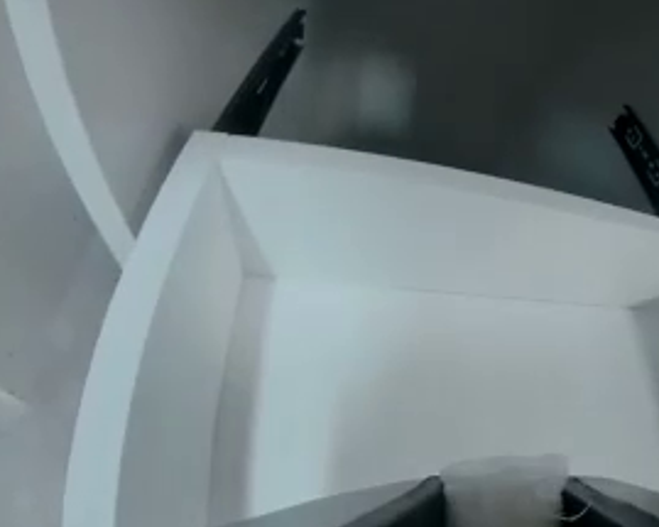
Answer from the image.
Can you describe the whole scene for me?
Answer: The camera looks down into an empty white drawer or box-like compartment with pale inner walls. Two dark strips stick out beyond its far edge, with a shadowy grey area behind them. At the bottom edge are dark gripper-like parts with a pale, translucent piece between them.
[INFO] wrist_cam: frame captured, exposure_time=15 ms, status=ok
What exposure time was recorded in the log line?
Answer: 15 ms
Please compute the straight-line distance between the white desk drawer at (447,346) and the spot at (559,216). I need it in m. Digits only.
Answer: 0.080
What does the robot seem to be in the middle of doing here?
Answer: Opening or closing a drawer
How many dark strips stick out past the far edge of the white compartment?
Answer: Two
